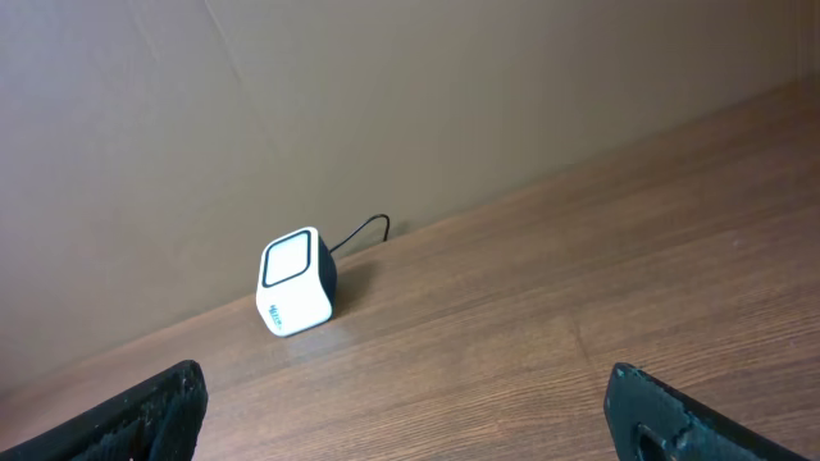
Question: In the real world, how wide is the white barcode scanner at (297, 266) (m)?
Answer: About 0.106 meters, judging by the image.

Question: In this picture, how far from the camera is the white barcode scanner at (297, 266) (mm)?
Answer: Estimated at 524 millimeters.

